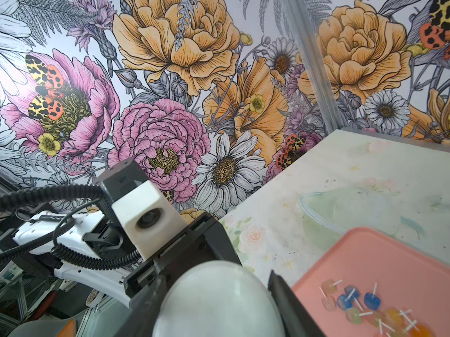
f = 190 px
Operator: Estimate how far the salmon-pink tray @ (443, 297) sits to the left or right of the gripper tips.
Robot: Right: 13.1 inches
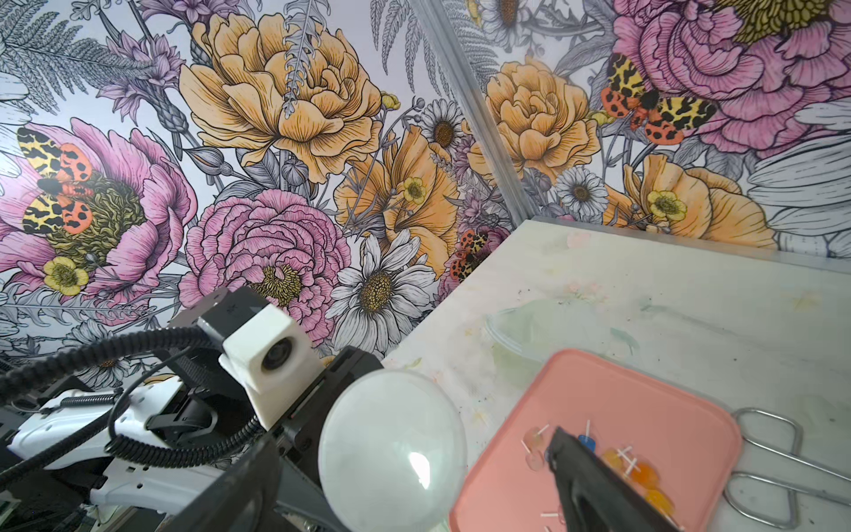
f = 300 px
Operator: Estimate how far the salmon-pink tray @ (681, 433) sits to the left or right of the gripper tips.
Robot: Right: 11.7 inches
